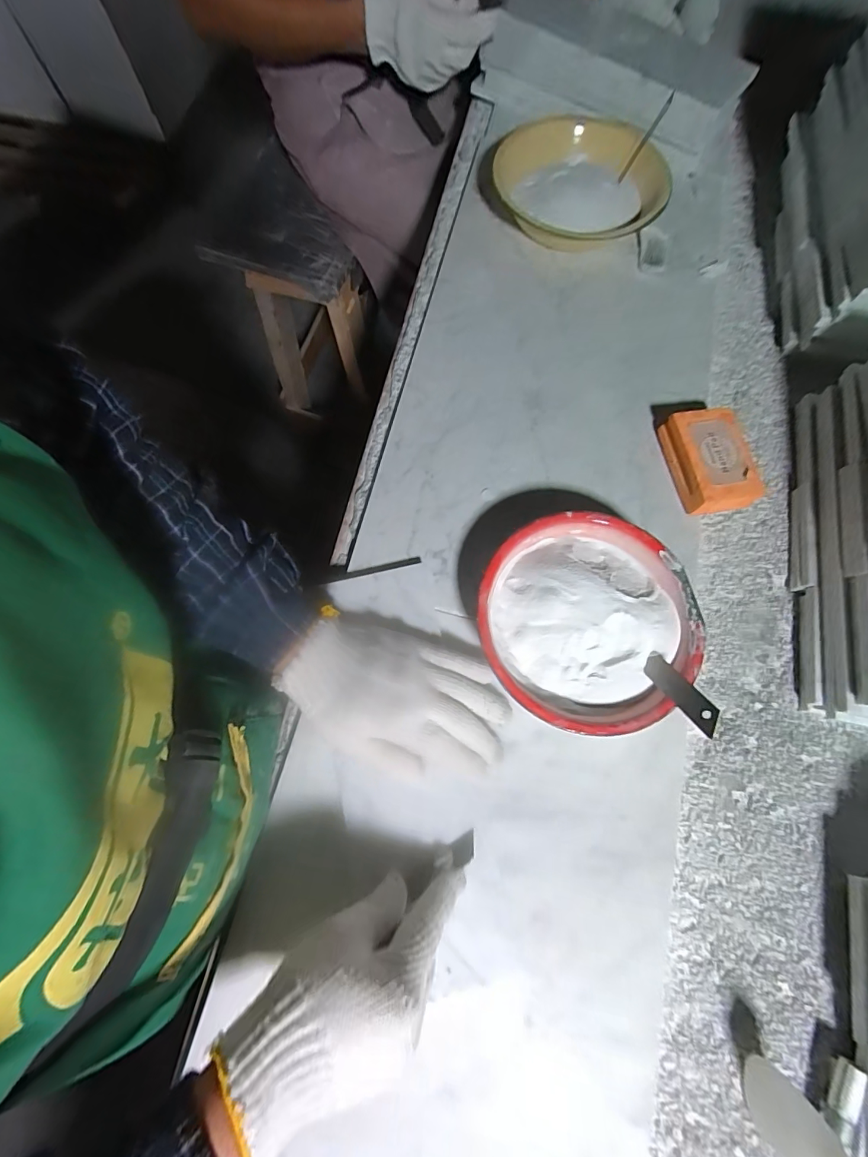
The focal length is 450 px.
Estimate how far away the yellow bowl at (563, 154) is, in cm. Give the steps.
Edge pixels: (491, 183), (672, 183)
True size ≈ 20.4 cm
Apparent size = 672 − 491 = 181 px
Depth = focal length × true size / apparent size = 450 × 20.4 / 181 = 50.7 cm
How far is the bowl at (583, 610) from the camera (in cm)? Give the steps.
Edge pixels: (476, 623), (704, 623)
True size ≈ 18.3 cm
Apparent size = 704 − 476 = 228 px
Depth = focal length × true size / apparent size = 450 × 18.3 / 228 = 36.1 cm
